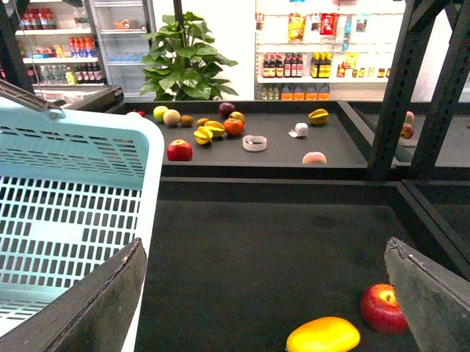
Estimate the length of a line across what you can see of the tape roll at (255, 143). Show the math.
True size ≈ 9.5 cm
Edges: (242, 143), (266, 143)
Size in the image = 266 − 242 = 24 px
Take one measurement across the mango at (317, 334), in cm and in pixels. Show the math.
True size ≈ 11.3 cm
Edges: (290, 334), (359, 334)
Size in the image = 359 − 290 = 69 px
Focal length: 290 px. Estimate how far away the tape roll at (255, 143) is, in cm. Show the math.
Distance from the camera = focal length × true size ÷ size in the image = 290 × 9.5 ÷ 24 = 114.8 cm
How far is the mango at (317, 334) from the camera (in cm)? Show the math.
Distance from the camera = focal length × true size ÷ size in the image = 290 × 11.3 ÷ 69 = 47.5 cm
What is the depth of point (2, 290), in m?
0.452
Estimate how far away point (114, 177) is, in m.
0.456
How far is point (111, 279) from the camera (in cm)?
7.8
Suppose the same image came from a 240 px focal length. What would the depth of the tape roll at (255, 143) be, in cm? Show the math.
Distance from the camera = focal length × true size ÷ size in the image = 240 × 9.5 ÷ 24 = 95.0 cm
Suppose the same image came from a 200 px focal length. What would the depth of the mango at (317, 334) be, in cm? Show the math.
Distance from the camera = focal length × true size ÷ size in the image = 200 × 11.3 ÷ 69 = 32.8 cm
